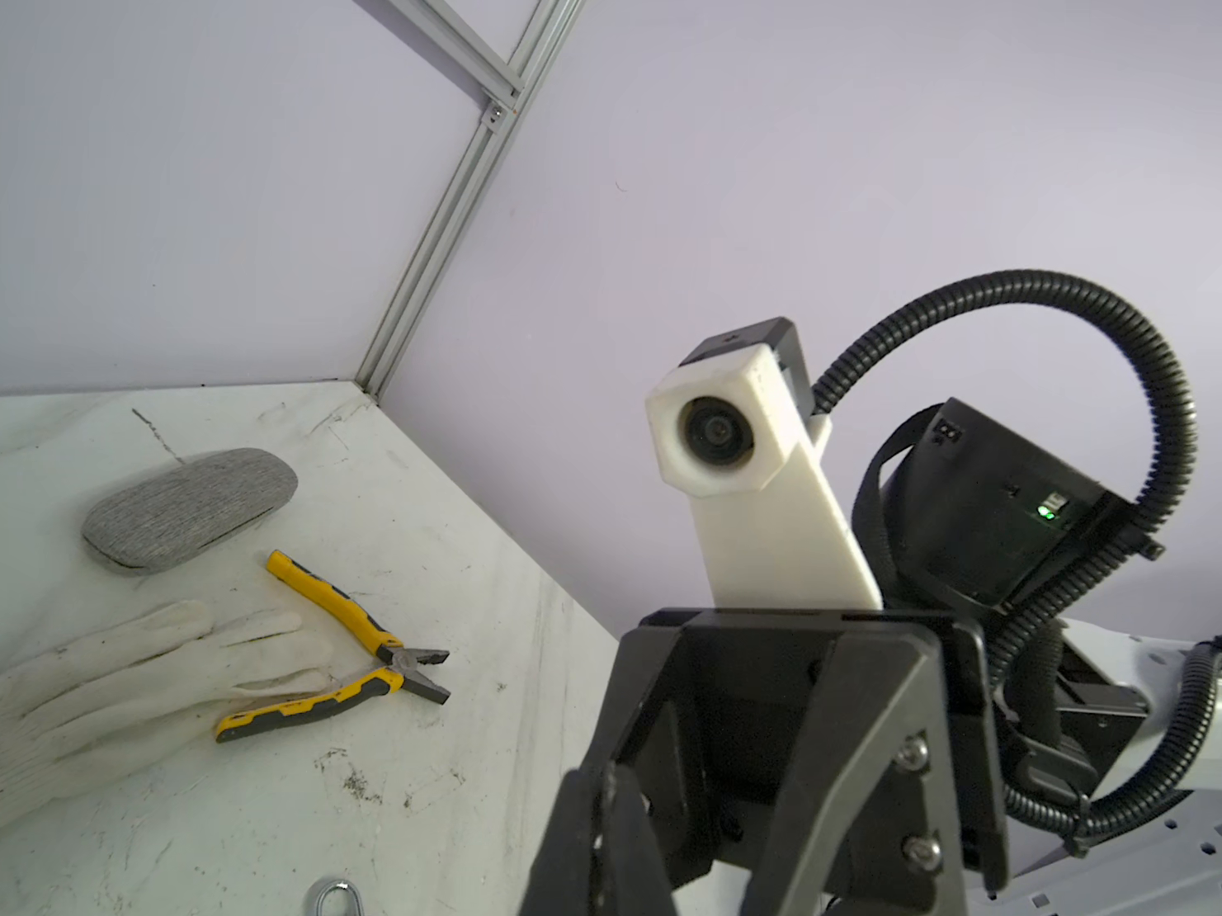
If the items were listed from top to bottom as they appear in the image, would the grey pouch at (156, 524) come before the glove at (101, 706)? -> yes
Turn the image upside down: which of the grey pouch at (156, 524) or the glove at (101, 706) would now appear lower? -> the grey pouch
